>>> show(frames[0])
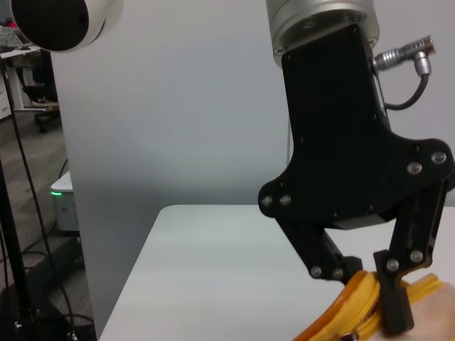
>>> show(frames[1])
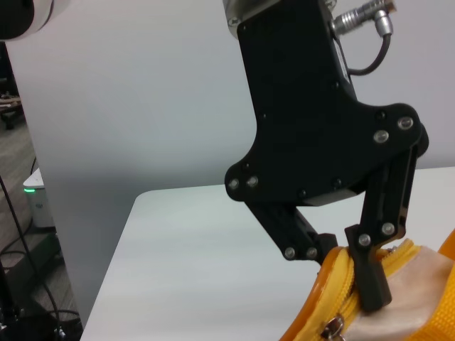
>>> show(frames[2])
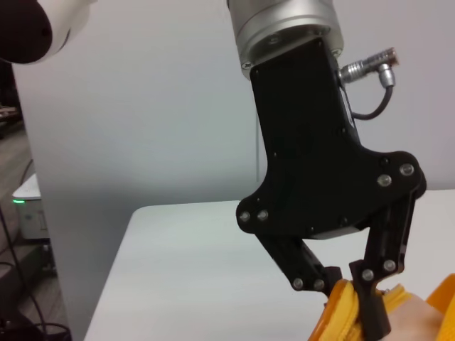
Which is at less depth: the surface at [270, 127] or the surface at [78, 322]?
the surface at [270, 127]

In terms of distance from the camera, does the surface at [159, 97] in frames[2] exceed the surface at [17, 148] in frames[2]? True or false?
false

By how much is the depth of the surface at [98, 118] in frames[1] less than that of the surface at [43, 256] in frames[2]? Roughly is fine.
1.10 metres

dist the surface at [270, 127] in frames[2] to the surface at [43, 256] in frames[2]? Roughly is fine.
~1.86 metres

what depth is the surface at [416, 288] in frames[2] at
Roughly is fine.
~0.52 metres

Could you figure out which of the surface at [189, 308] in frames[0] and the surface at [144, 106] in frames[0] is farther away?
the surface at [144, 106] in frames[0]

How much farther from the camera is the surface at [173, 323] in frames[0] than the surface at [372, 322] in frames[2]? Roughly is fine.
0.29 metres

